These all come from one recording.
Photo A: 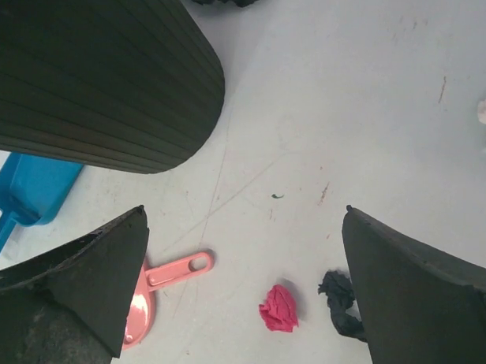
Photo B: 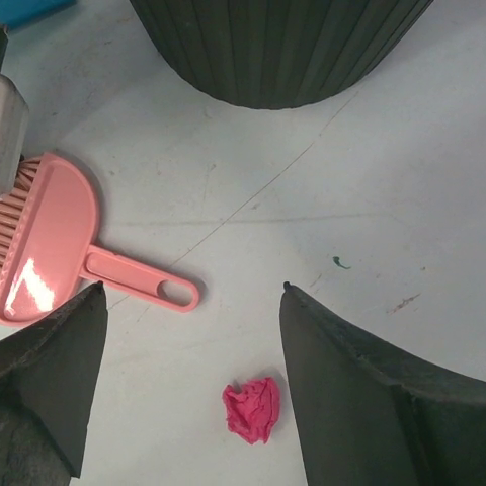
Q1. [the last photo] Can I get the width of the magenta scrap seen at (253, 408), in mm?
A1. Just about 34mm.

